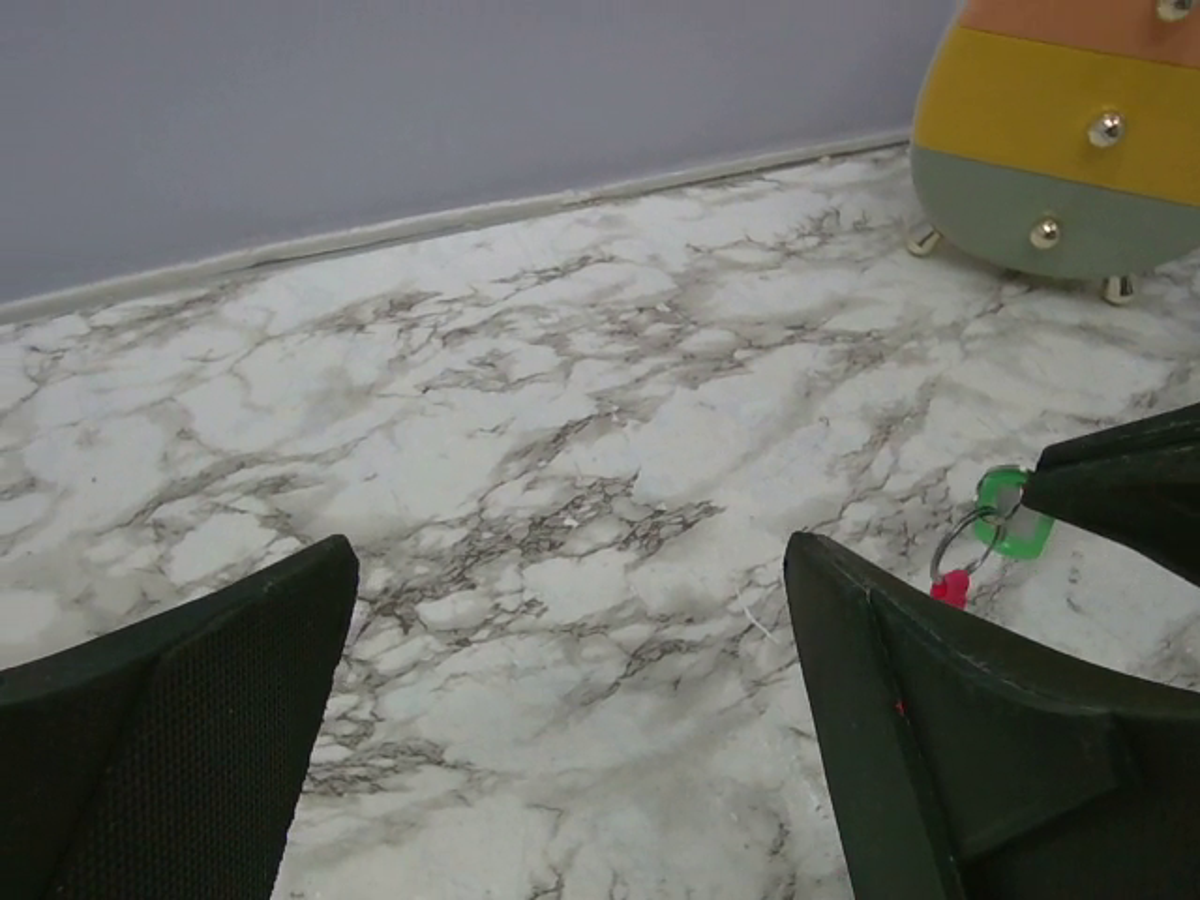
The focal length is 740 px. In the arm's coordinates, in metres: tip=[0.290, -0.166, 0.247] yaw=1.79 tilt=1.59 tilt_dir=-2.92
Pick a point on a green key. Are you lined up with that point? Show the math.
Green key: at (1002, 486)
Going straight down, the gripper lands at: (575, 847)
Gap right in the picture: about 0.127 m
Gap up in the picture: about 0.053 m
Picture right, in the arm's axes = (cos(yaw), sin(yaw)) = (cos(1.79), sin(1.79)) = (-0.217, 0.976)
Picture up, in the arm's axes = (-sin(yaw), cos(yaw)) = (-0.976, -0.217)
Move = gap right * picture right + gap up * picture up = 0.127 * (-0.217, 0.976) + 0.053 * (-0.976, -0.217) = (-0.079, 0.112) m
Target = tip + move = (0.290, -0.166) + (-0.079, 0.112) = (0.211, -0.054) m
Length of the move = sqrt((-0.079)^2 + 0.112^2) = 0.137 m
Lined up (within 0.02 m)? 0.137 >= 0.02, so no
